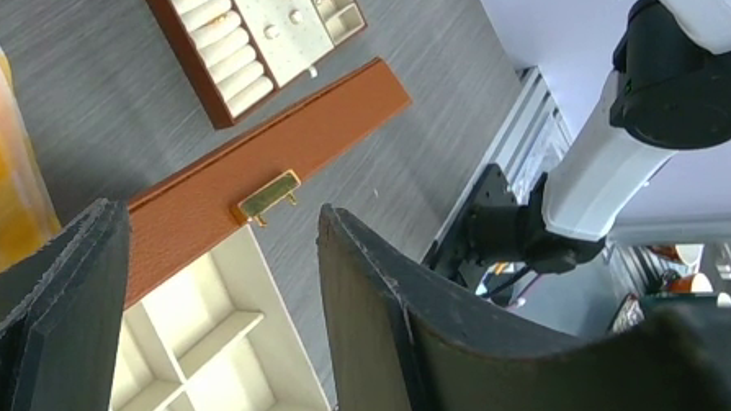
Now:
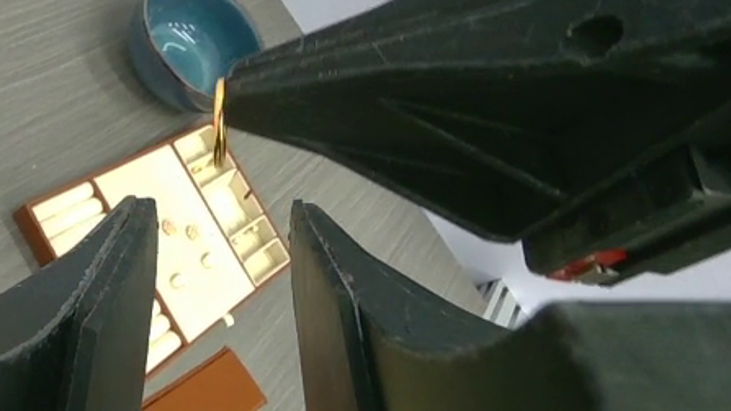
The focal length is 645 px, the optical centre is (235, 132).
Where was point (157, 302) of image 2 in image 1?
[253, 49]
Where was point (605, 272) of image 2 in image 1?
moved
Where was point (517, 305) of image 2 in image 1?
[548, 90]
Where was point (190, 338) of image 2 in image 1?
[281, 83]
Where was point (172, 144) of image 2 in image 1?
out of view
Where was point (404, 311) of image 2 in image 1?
on the gripper
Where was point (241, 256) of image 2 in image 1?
[322, 16]
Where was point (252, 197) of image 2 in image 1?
out of view
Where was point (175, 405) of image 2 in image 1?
[345, 95]
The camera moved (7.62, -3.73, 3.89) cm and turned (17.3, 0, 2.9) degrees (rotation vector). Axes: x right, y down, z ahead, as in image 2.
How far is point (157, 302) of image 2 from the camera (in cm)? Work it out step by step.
Match in image 1: (253, 49)
Lens distortion: small
With the camera's turn undone = (253, 49) rotated by (-17.3, 0, -2.9) degrees = (254, 244)
Disparity in x = 254 - 157 = 97 px
Pixels from centre = 254 - 235 = 19 px
Depth = (focal length · move right - pixels from centre · move ahead) / disparity = (645 · 7.62 - 19 · 3.89) / 97 = (4914.9 - 73.91) / 97 = 4840.99 / 97 = 49.9 cm
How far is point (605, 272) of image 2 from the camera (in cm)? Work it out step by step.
Match in image 1: it moved, so can't triangulate
Estimated depth ≈ 14.4 cm
